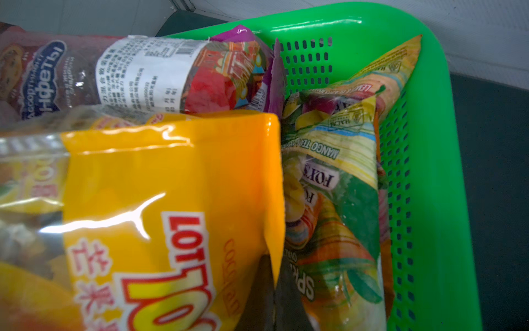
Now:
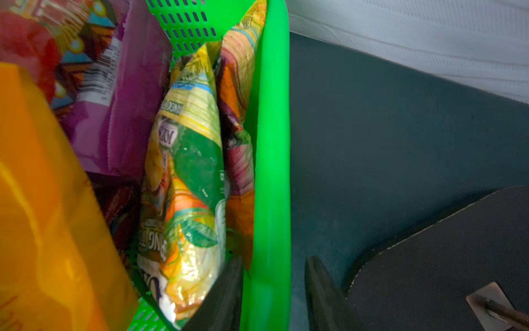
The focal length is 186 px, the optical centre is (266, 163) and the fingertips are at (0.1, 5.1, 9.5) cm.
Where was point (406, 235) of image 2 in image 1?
out of view
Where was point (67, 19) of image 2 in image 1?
[243, 73]
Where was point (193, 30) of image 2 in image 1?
[311, 68]
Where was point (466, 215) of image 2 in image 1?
out of view
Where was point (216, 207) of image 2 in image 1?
[377, 259]
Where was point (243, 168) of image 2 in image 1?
[382, 215]
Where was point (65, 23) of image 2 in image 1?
[242, 76]
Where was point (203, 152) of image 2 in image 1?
[368, 202]
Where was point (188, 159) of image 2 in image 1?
[354, 207]
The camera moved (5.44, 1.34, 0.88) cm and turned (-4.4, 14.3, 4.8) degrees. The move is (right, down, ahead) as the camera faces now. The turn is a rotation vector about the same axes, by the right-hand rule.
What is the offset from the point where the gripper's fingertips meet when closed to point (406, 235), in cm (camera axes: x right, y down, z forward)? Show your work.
Same point in image 1: out of view, so can't triangulate
Depth ≈ 16.3 cm
Right of the camera ≈ 12.3 cm
Down from the camera ≈ 5.9 cm
Offset = (right, down, depth) − fingertips = (12.3, 5.9, 16.3) − (0.1, 5.1, 9.5) = (12.2, 0.8, 6.8) cm
Between the fingers? no
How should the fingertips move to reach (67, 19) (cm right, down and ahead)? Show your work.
Same point in image 1: (243, 73)
Lens distortion: small
Corrected for the turn = (243, 73) rotated by (4.4, -14.3, -4.8) degrees = (182, 52)
Shift in x = 182 − 67 = 115 px
Pixels from centre = 182 − 266 = -84 px
Depth = (focal length × move right − pixels from centre × move ahead) / shift = (186 × 5.44 − (-84) × 0.88) / 115 = (1011.84 − (-73.92)) / 115 = 1085.76 / 115 = 9.4 cm
Right of the camera ≈ -10.1 cm
Down from the camera ≈ -6.8 cm
Offset = (right, down, depth) − fingertips = (-10.1, -6.8, 9.4) − (0.1, 5.1, 9.5) = (-10.2, -11.9, -0.1) cm
Between the fingers? no
